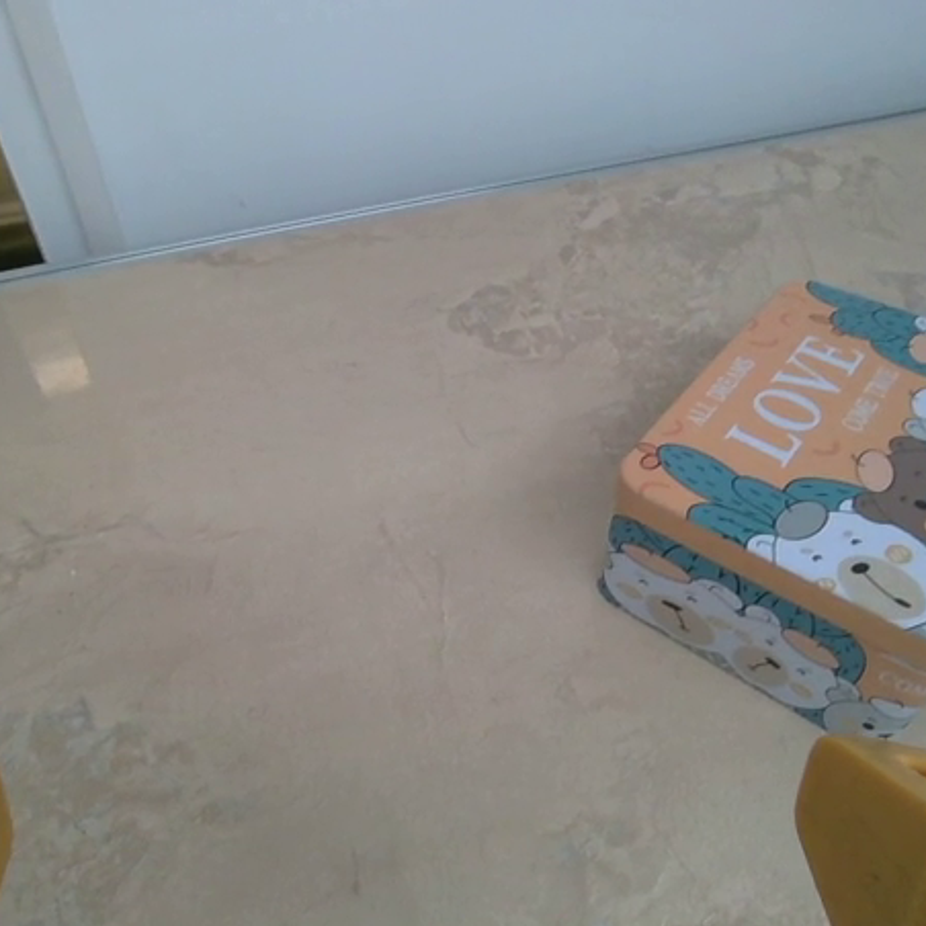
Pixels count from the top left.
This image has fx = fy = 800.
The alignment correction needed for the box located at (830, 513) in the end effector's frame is 154mm right and 59mm down.
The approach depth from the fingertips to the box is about 179mm.
